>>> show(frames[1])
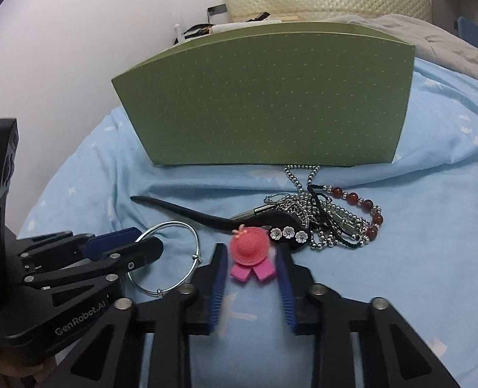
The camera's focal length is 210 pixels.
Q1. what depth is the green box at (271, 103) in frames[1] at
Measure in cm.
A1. I'd estimate 13.5 cm.

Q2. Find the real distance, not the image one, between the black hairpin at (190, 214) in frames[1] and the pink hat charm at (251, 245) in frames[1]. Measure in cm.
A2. Roughly 6.3 cm in a straight line.

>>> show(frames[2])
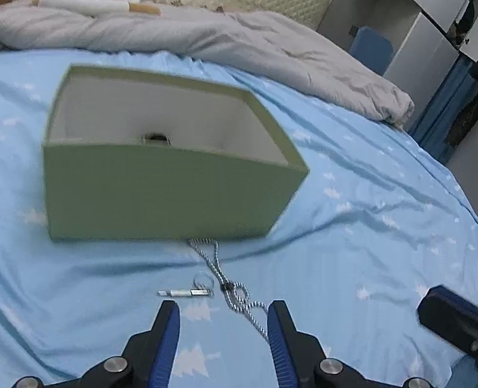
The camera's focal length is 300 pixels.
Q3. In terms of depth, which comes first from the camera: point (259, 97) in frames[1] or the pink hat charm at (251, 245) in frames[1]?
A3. The pink hat charm at (251, 245) in frames[1] is closer to the camera.

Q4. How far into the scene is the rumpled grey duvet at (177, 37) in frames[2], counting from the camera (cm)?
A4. The depth is 69.1 cm.

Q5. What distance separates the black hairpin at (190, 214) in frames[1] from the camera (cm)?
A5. Around 15.6 cm.

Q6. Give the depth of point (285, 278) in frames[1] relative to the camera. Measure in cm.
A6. It's 9.0 cm away.

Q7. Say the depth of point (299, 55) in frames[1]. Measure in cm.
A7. About 10.4 cm from the camera.

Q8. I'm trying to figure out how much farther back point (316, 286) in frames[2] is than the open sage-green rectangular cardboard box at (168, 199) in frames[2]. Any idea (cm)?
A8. My estimate is 6.7 cm.

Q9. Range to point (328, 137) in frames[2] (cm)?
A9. That's 65.4 cm.

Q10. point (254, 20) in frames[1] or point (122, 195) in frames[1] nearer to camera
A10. Looks like point (122, 195) in frames[1].

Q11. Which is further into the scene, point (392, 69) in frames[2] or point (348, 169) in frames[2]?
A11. That's point (392, 69) in frames[2].

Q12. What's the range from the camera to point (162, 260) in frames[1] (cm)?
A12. Approximately 13.9 cm.

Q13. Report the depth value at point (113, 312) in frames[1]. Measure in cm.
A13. Roughly 5.9 cm.

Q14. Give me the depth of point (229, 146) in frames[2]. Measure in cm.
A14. 43.7 cm from the camera.

